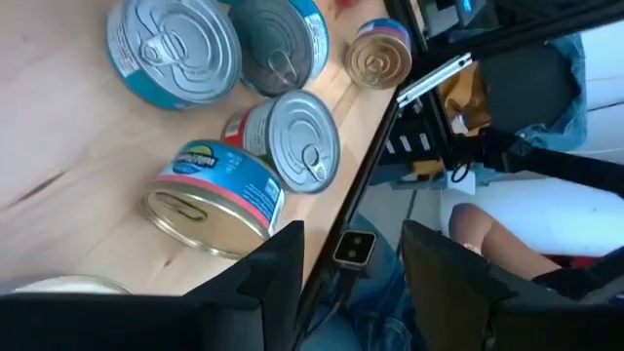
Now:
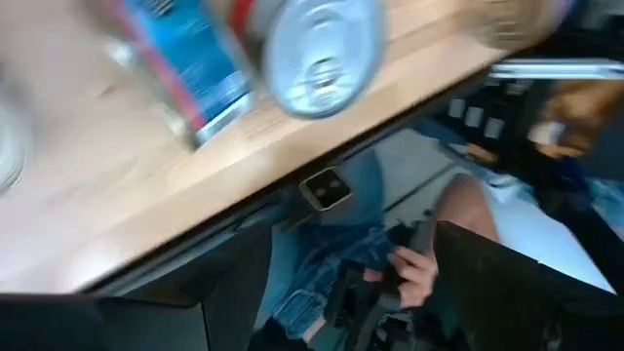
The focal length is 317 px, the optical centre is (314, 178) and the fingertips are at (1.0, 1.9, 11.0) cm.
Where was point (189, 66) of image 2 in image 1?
[244, 189]
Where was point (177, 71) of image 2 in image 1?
[241, 195]
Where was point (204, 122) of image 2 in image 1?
[268, 222]
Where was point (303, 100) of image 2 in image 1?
[309, 180]
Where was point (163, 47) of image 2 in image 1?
[227, 184]
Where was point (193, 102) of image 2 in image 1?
[258, 210]
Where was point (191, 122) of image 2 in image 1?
[263, 225]
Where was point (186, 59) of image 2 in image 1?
[241, 185]
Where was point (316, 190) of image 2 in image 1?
[348, 254]
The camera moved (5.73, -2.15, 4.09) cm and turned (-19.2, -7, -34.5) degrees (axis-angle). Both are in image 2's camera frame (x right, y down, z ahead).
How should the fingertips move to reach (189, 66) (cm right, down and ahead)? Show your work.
In image 1: (244, 189)
Lens distortion: small
Without the rotation = (244, 189) rotated by (19.2, 7, 34.5) degrees = (317, 54)
Shift in x = 317 − 189 = 128 px
Pixels from centre = 317 − 314 = 3 px
Depth = (focal length × move right − pixels from centre × move ahead) ÷ shift = (317 × 5.73 − 3 × 4.09) ÷ 128 = (1816.41 − 12.27) ÷ 128 = 1804.14 ÷ 128 = 14.1 cm
Right of the camera = (x − centre x) × depth ÷ focal length = (189 − 314) × 14.1 ÷ 317 = -5.6 cm
Down from the camera = (y − centre y) × depth ÷ focal length = (66 − 178) × 14.1 ÷ 317 = -5.0 cm
Offset = (right, down, depth) − fingertips = (-5.6, -5.0, 14.1) − (1.0, 1.9, 11.0) = (-6.6, -6.9, 3.1) cm
Would the fingertips close on that exact spot? no
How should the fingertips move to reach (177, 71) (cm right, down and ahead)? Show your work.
In image 1: (241, 195)
Lens distortion: small
Without the rotation = (241, 195) rotated by (19.2, 7, 34.5) degrees = (311, 58)
Shift in x = 311 − 177 = 134 px
Pixels from centre = 311 − 314 = -3 px
Depth = (focal length × move right − pixels from centre × move ahead) ÷ shift = (317 × 5.73 − (-3) × 4.09) ÷ 134 = (1816.41 − (-12.27)) ÷ 134 = 1828.68 ÷ 134 = 13.6 cm
Right of the camera = (x − centre x) × depth ÷ focal length = (177 − 314) × 13.6 ÷ 317 = -5.9 cm
Down from the camera = (y − centre y) × depth ÷ focal length = (71 − 178) × 13.6 ÷ 317 = -4.6 cm
Offset = (right, down, depth) − fingertips = (-5.9, -4.6, 13.6) − (1.0, 1.9, 11.0) = (-6.9, -6.5, 2.6) cm
Would the fingertips close on that exact spot? no
